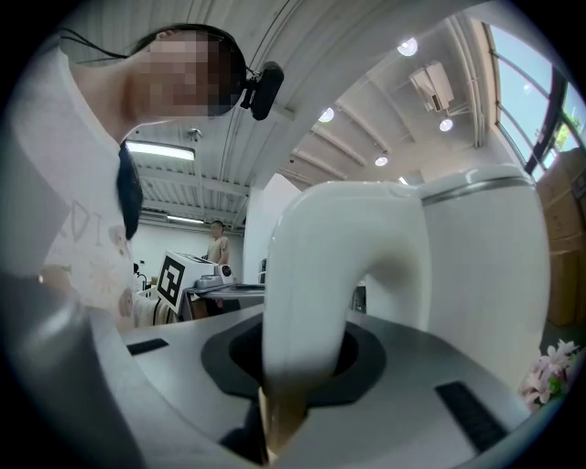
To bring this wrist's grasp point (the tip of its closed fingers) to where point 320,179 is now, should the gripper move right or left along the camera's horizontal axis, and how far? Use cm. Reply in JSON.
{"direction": "right", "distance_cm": 133.6}

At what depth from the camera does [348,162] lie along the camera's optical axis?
593.2cm

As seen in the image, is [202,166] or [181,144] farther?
[202,166]

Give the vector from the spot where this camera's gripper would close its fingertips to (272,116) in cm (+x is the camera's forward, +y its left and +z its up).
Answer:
(115.7, 24.5, 136.1)

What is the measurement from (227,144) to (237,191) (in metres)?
1.13

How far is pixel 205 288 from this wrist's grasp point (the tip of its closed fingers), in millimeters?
136

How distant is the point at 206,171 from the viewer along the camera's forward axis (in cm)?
229.5

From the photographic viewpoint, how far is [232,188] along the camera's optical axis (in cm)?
272.2

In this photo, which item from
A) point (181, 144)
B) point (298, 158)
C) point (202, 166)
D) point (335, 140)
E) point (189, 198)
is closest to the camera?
point (181, 144)

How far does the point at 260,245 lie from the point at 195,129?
2100 mm

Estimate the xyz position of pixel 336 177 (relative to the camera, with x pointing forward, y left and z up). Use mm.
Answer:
(6859, -2194, 2998)

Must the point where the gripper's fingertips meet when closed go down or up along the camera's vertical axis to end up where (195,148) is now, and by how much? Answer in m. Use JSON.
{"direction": "up", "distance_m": 1.373}

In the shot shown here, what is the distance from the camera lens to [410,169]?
443.2cm

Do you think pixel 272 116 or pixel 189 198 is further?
pixel 189 198

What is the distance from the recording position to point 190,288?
162 millimetres

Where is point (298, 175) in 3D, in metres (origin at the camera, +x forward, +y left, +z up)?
(6.707, -0.154, 2.969)

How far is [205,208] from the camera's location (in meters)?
3.77

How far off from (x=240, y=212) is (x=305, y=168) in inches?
162.02

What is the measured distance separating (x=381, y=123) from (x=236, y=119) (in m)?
5.16

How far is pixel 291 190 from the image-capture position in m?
3.79

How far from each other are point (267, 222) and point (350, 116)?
4.64 m

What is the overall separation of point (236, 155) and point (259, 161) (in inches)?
15.63

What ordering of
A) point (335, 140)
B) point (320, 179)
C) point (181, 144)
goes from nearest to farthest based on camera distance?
point (181, 144) < point (335, 140) < point (320, 179)

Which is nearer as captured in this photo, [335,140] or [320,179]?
[335,140]

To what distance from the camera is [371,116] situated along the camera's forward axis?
356.2cm

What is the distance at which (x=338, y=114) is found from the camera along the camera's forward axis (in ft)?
12.30

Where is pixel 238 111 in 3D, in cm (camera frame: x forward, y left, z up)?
(128.4, 68.5, 148.9)
